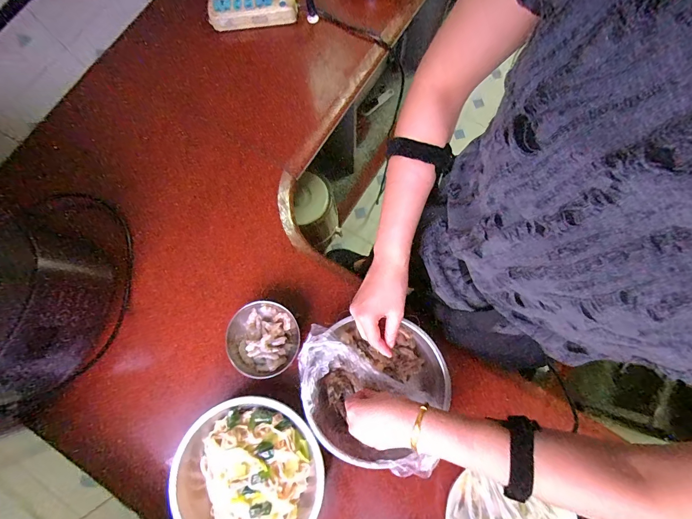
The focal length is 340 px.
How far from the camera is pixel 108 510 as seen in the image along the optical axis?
0.497 m

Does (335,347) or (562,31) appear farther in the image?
(335,347)

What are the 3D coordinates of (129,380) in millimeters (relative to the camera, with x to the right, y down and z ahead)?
(-359, 202, 556)

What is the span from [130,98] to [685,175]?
79.6 centimetres

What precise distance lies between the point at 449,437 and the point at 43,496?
558 millimetres

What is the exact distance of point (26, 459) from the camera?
1.635 ft

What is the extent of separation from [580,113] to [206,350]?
22.94 inches

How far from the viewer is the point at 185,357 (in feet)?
1.867

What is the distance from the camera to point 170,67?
2.137ft

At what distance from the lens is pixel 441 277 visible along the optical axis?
437 millimetres

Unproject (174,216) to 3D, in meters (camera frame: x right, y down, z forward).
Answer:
(-0.318, -0.080, 0.620)

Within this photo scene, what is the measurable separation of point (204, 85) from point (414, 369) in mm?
670

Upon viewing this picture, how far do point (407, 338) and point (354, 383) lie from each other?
0.391ft

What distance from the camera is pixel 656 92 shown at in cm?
16.1

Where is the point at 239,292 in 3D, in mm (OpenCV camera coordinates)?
(-186, 58, 585)

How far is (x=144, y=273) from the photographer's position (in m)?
0.593

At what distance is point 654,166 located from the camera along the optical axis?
16.2cm

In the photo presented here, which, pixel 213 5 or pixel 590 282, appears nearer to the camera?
pixel 590 282

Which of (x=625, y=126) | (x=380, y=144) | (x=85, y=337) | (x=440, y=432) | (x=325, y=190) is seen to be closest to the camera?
(x=625, y=126)

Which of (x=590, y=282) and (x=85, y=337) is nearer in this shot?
(x=590, y=282)

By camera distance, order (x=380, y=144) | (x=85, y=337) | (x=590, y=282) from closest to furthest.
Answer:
(x=590, y=282) < (x=85, y=337) < (x=380, y=144)

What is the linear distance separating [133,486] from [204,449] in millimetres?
149

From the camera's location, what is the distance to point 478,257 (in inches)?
12.38
